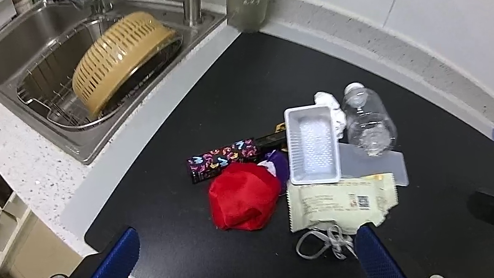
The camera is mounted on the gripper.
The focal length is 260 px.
Could you tell me the width of the red cloth?
[a] 2.5 in
[b] 1.2 in

a

Let me know the depth of the red cloth.
[a] 13.8 in
[b] 21.3 in
[c] 8.9 in
[d] 5.8 in

c

